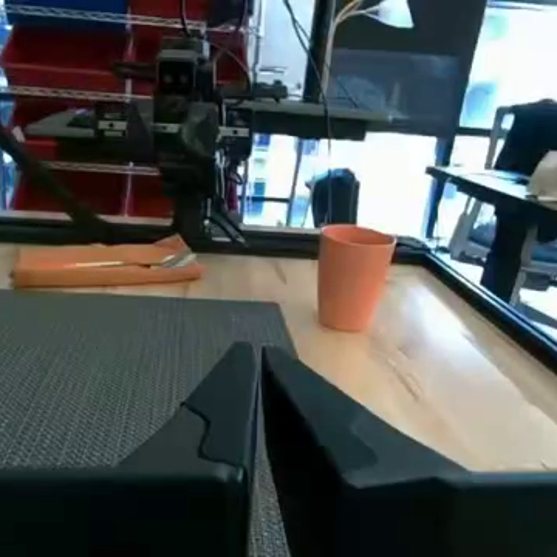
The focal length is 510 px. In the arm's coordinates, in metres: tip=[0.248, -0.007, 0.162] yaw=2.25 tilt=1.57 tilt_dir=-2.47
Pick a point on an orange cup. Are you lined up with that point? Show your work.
Orange cup: at (358, 248)
Where the gripper would land if it went straight down: below the image
Error right in the image ≈ 0.143 m
Error up in the image ≈ 0.386 m
Image right, in the arm's axes = (cos(yaw), sin(yaw)) = (cos(2.25), sin(2.25)) = (-0.628, 0.778)
Image up, in the arm's axes = (-sin(yaw), cos(yaw)) = (-0.778, -0.628)
Move = error right × image right + error up × image up = 0.143 × (-0.628, 0.778) + 0.386 × (-0.778, -0.628) = (-0.390, -0.131) m
Target = tip + move = (0.248, -0.007) + (-0.390, -0.131) = (-0.142, -0.138) m
Length of the move = √((-0.390)² + (-0.131)²) = 0.411 m
Lined up (within 0.02 m)? 0.411 ≥ 0.02, so no
